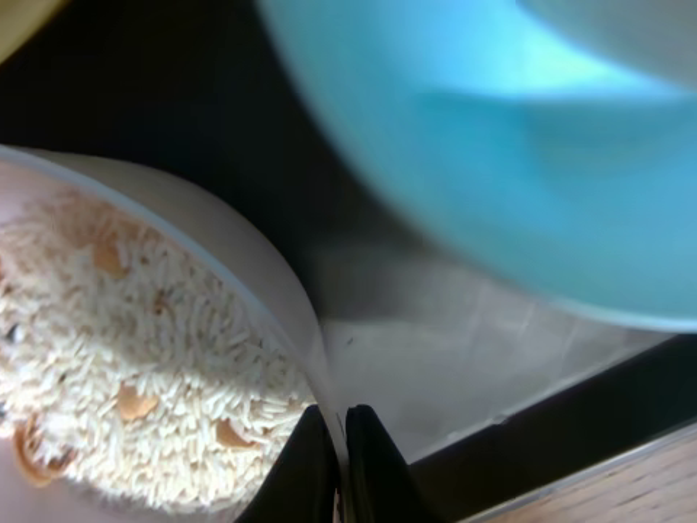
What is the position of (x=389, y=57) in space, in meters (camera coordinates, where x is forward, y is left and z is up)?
(0.093, -0.008, 0.040)

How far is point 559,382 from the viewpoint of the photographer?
0.123 m

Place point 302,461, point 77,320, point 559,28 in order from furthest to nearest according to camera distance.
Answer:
point 77,320, point 559,28, point 302,461

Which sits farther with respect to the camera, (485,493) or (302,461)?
(485,493)

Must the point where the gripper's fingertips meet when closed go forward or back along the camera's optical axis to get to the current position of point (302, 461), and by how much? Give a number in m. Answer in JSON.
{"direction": "back", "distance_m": 0.027}

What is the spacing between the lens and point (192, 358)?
0.367ft

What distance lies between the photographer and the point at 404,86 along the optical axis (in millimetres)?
95

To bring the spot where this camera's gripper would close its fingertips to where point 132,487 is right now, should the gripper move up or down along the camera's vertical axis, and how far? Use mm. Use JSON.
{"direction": "down", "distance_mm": 26}

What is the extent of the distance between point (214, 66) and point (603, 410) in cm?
12.0

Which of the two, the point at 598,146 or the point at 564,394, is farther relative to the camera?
the point at 564,394

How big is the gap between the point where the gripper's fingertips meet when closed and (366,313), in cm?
3.1

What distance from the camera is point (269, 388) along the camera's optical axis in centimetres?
11.2

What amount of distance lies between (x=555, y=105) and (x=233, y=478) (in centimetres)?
11.4

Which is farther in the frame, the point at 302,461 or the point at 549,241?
the point at 549,241

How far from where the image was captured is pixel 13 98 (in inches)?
3.83

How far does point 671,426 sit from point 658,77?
7.5 cm

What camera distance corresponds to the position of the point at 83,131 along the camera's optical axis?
10.0 centimetres

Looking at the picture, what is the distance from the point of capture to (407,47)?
9.2 cm

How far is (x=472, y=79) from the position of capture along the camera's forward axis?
9.5cm

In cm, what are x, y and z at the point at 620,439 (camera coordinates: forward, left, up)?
(11.0, -6.3, -4.1)

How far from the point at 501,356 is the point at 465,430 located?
0.025m

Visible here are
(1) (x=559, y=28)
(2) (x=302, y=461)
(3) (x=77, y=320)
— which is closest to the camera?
(2) (x=302, y=461)

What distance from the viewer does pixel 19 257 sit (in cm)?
10.7

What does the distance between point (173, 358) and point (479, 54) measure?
95 millimetres

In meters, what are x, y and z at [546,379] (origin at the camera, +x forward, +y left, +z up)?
(0.123, -0.051, -0.030)

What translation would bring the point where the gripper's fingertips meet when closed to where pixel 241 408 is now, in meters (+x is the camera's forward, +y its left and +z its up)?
(0.019, 0.022, -0.002)

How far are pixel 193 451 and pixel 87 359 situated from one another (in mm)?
35
